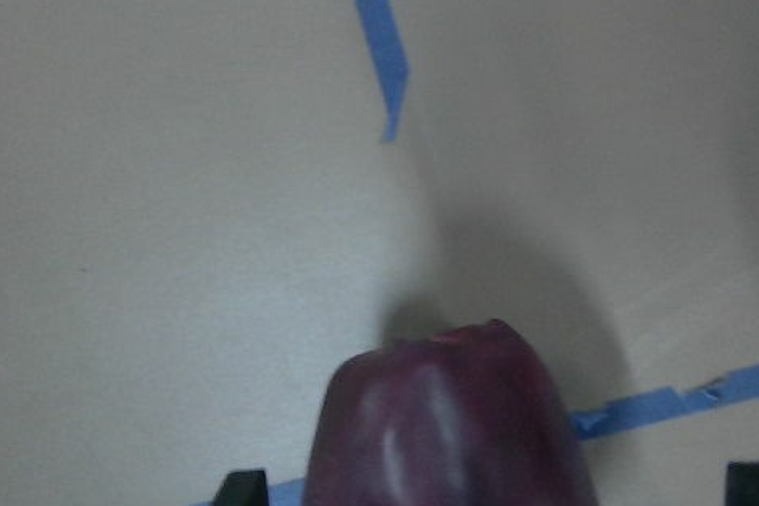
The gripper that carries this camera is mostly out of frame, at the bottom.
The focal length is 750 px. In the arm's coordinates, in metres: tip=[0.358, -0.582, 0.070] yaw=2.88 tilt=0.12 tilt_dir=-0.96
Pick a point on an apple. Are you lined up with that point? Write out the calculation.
Apple: at (450, 469)
Where the gripper would land: (493, 463)
Error right in the picture ~ -0.010 m
Error up in the picture ~ -0.002 m
Picture right, in the arm's axes = (cos(yaw), sin(yaw)) = (cos(2.88), sin(2.88)) = (-0.966, 0.259)
Picture up, in the arm's axes = (-sin(yaw), cos(yaw)) = (-0.259, -0.966)
Move = error right * picture right + error up * picture up = -0.010 * (-0.966, 0.259) + (-0.002) * (-0.259, -0.966) = (0.010, -0.001) m
Goal = tip + move = (0.358, -0.582) + (0.010, -0.001) = (0.368, -0.583) m
Length of the move = sqrt(0.010**2 + (-0.001)**2) = 0.010 m
Lined up (within 0.02 m)? 0.010 < 0.02, so yes
